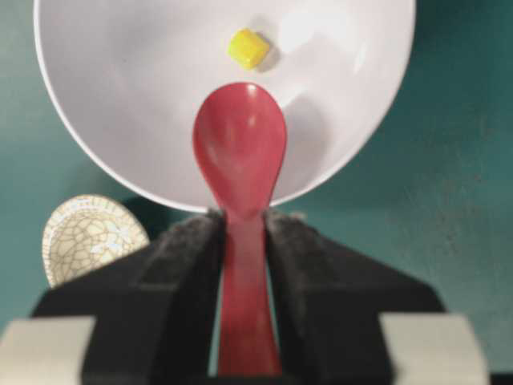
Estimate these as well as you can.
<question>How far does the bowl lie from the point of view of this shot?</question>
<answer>9.5 in</answer>
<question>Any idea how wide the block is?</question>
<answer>0.7 in</answer>
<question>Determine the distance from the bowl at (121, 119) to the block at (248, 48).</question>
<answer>2.7 in</answer>
